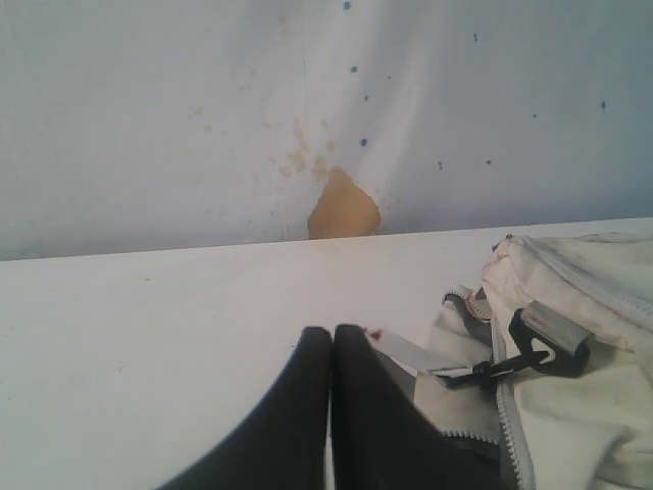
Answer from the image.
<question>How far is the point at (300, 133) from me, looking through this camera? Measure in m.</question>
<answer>around 0.743 m</answer>
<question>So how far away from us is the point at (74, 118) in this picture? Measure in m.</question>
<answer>around 0.728 m</answer>
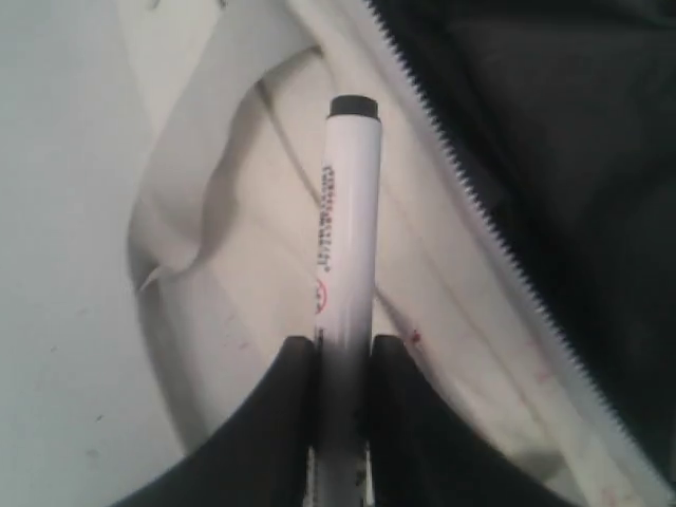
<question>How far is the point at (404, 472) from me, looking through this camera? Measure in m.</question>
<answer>around 0.072 m</answer>
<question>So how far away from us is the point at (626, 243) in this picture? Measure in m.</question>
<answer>around 0.294 m</answer>
